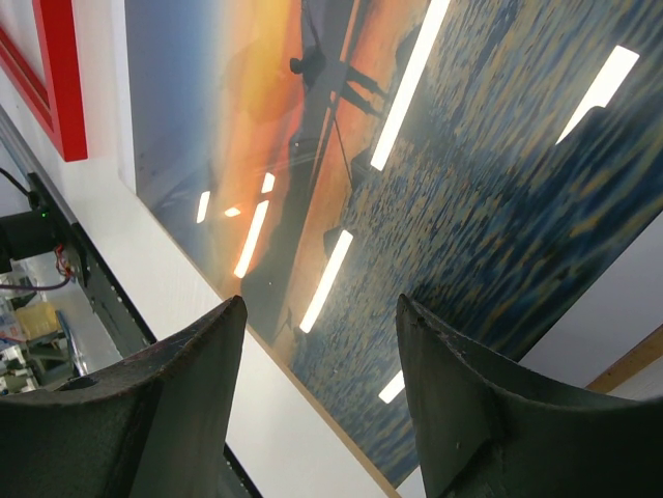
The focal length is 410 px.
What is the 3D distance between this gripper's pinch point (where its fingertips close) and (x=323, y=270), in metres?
0.04

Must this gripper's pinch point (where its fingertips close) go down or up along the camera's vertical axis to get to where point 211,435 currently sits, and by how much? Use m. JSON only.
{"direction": "down", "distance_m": 0.028}

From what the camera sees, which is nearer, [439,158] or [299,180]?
[439,158]

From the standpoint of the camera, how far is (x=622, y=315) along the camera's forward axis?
108 mm

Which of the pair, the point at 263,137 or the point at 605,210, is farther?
the point at 263,137

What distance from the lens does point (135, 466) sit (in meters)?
0.06

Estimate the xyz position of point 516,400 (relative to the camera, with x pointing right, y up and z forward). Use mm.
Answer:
(28, -23, 61)

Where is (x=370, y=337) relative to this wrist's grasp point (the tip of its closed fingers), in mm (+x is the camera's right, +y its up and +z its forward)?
(21, -18, 34)

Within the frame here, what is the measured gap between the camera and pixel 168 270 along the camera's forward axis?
33.1 cm

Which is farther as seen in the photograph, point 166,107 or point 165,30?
point 166,107

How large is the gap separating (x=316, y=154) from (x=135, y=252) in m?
0.28

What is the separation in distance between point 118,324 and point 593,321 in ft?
1.73

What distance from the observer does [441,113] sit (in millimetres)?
125

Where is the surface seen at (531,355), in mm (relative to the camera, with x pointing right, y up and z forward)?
(65, -33, 131)

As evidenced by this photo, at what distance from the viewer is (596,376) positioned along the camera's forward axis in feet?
0.39

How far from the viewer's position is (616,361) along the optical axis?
0.11 meters

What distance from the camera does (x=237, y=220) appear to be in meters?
0.23

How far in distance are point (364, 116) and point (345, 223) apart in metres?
0.04

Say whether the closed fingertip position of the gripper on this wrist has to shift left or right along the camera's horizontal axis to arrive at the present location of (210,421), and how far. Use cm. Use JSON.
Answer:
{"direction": "left", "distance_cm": 2.8}

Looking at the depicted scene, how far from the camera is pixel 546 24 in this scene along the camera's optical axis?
98 mm

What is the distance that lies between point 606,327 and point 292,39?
0.14 metres

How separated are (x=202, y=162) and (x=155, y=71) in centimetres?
6.3

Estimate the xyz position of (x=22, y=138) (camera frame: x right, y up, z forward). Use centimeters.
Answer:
(-44.9, 16.6, 58.2)

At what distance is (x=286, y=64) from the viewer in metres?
0.16

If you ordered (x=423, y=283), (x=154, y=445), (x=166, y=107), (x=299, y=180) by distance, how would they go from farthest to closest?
(x=166, y=107)
(x=299, y=180)
(x=423, y=283)
(x=154, y=445)

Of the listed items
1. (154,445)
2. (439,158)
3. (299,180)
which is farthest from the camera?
(299,180)

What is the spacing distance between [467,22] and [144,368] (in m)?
0.12
